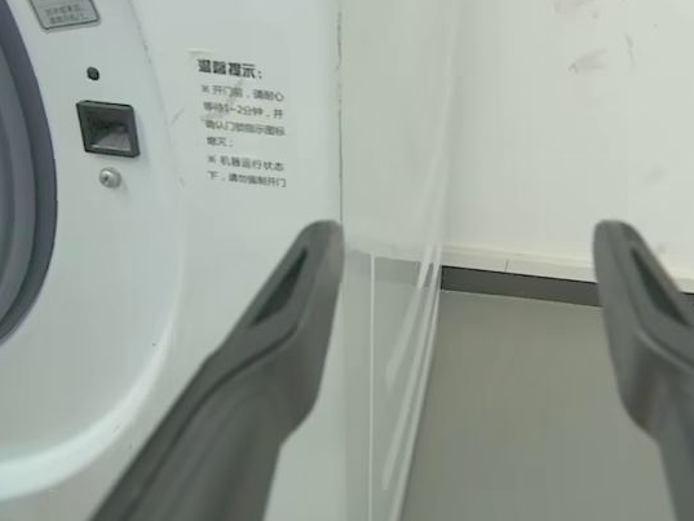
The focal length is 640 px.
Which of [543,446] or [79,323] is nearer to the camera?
[79,323]

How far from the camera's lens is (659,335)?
8.1 cm

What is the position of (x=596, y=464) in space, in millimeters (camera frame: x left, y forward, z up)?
(-276, 694, -228)

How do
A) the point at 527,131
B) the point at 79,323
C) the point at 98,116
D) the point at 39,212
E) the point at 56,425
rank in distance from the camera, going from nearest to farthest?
the point at 98,116
the point at 39,212
the point at 79,323
the point at 56,425
the point at 527,131

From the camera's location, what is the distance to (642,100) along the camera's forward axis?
760 mm

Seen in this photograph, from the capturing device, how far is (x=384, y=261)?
0.359 metres

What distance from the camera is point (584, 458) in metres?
0.704

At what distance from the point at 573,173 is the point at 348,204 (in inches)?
26.38

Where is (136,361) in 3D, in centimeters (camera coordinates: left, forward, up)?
(10.0, 33.6, -4.8)

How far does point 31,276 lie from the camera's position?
0.329 m

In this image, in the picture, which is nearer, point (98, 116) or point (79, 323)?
point (98, 116)

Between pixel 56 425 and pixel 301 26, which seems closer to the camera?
pixel 301 26

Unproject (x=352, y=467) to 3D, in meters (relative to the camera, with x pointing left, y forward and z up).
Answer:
(-0.004, 0.344, -0.106)

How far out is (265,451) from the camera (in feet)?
0.271

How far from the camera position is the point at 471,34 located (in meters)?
0.782

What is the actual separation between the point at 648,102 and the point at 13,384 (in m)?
0.729

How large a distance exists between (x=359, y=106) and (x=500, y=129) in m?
0.628

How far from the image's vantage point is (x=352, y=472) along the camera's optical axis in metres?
0.345

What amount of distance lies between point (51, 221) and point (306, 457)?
16.0cm

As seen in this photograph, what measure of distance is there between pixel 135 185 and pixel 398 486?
42.2 cm

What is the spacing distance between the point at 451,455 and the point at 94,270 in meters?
0.516

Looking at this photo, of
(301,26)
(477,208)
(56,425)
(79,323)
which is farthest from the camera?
(477,208)

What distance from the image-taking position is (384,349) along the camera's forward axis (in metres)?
0.404
